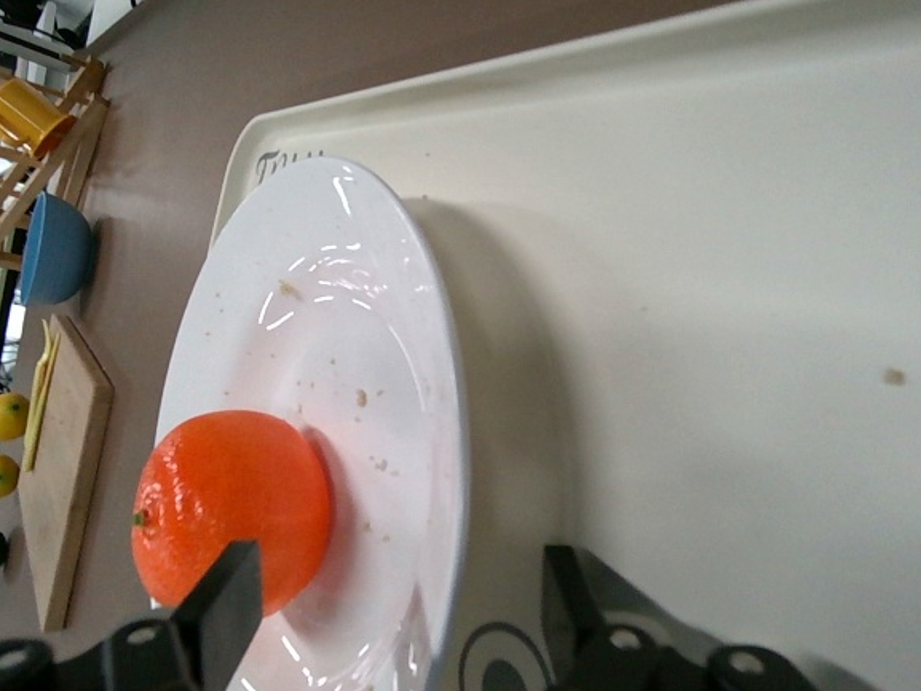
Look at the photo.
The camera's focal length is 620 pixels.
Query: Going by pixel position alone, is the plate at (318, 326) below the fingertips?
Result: No.
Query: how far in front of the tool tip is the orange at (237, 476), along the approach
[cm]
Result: The along-axis distance from the fingertips to the orange at (237, 476) works out to 3.1 centimeters.
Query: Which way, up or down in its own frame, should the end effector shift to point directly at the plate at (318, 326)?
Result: For pointing at the plate at (318, 326), the required vertical shift in the gripper's frame is up.
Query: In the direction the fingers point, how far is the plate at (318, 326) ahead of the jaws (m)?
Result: Along the gripper's pointing direction, the plate at (318, 326) lies ahead of the fingertips by 0.077 meters.
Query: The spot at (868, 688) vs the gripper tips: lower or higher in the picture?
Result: The spot at (868, 688) is lower in the picture.
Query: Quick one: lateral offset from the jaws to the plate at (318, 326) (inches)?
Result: The lateral offset of the plate at (318, 326) from the gripper fingertips is 1.5 inches to the left.
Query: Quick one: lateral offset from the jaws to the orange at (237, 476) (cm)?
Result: The lateral offset of the orange at (237, 476) from the gripper fingertips is 5.5 centimeters to the left.
